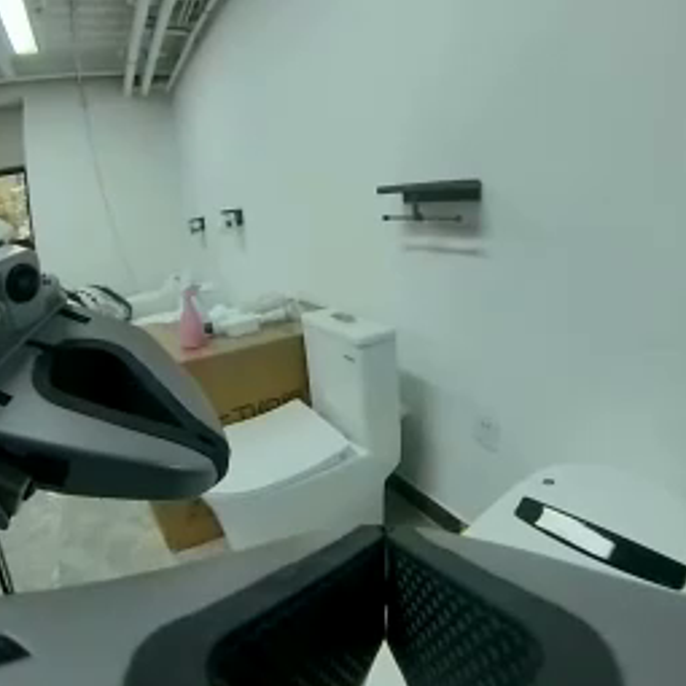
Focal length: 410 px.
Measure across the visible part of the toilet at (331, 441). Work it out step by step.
True span ≈ 47.3 cm
Edges: (252, 419), (397, 460)
Span in pixels = √((397 - 252)² + (460 - 419)²) = 151 px
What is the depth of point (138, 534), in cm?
128.5
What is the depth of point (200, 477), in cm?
14.4
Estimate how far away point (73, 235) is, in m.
3.671
